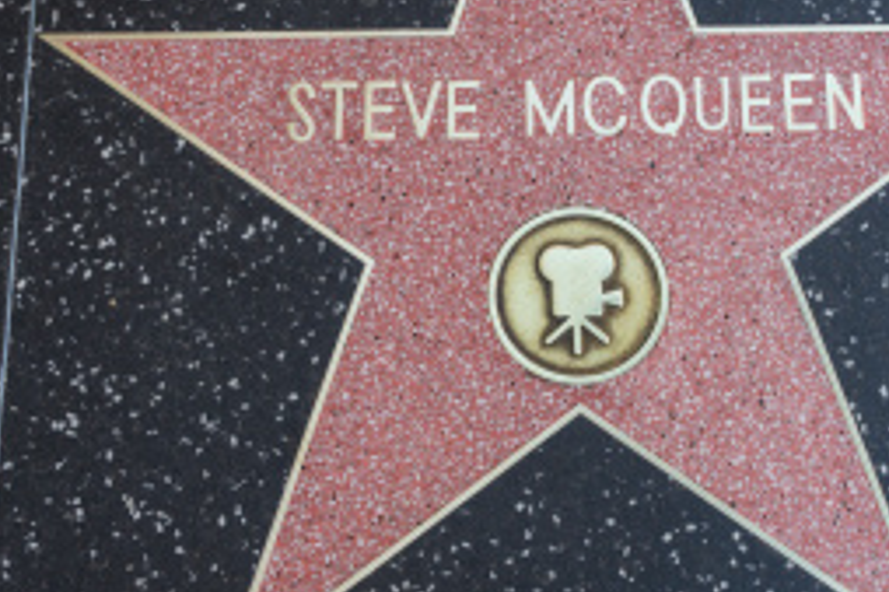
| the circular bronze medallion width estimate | 0.5 ft. |
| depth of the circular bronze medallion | 4.5 ft. |
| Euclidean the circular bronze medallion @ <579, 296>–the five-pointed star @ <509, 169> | 0.4 ft. |
